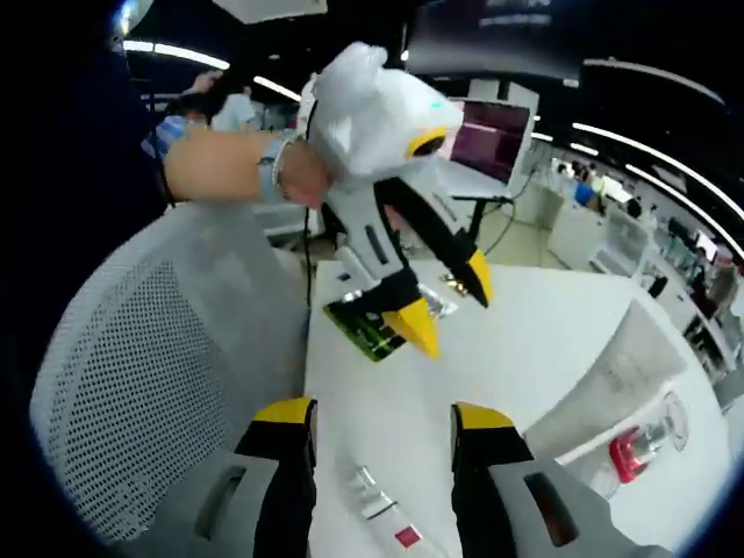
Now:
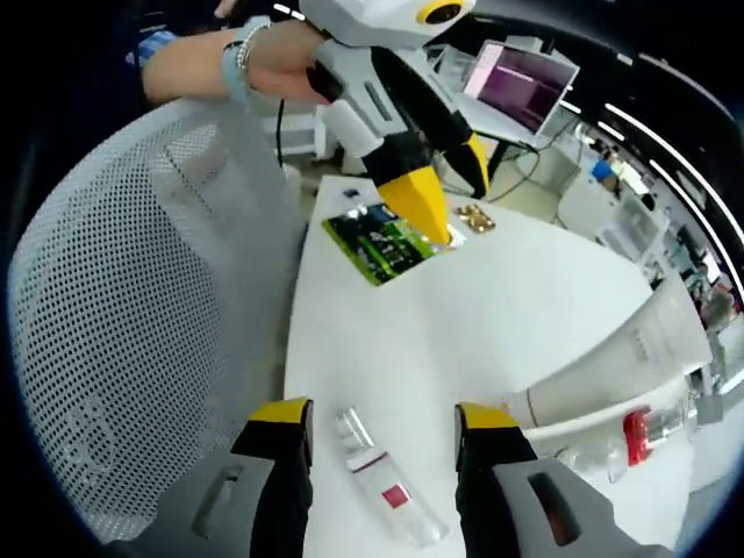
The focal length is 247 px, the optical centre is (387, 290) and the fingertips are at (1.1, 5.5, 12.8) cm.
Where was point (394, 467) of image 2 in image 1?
[404, 513]
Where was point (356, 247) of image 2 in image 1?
[355, 328]
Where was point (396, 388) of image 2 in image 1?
[402, 447]
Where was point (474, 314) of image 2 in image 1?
[469, 372]
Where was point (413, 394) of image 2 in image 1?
[417, 450]
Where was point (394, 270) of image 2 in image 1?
[391, 345]
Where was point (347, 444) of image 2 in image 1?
[361, 497]
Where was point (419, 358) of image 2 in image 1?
[419, 418]
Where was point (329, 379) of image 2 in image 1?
[341, 444]
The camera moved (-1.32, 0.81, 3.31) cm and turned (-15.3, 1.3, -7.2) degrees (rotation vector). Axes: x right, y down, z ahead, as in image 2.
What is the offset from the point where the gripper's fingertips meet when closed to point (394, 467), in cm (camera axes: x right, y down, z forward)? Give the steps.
Match in image 1: (404, 513)
Lens distortion: too large to triangulate
Depth ≈ 12.9 cm
Right of the camera ≈ 0.5 cm
Down from the camera ≈ 11.3 cm
From the fingertips = (right, down, depth) − fingertips = (0.5, 11.3, 12.9) − (1.1, 5.5, 12.8) = (-0.6, 5.8, 0.1) cm
Between the fingers? no
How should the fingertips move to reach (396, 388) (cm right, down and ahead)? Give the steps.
Match in image 1: (402, 447)
Lens distortion: too large to triangulate
Depth ≈ 18.8 cm
Right of the camera ≈ 0.8 cm
Down from the camera ≈ 7.9 cm
From the fingertips = (right, down, depth) − fingertips = (0.8, 7.9, 18.8) − (1.1, 5.5, 12.8) = (-0.3, 2.4, 6.0) cm
Between the fingers? no
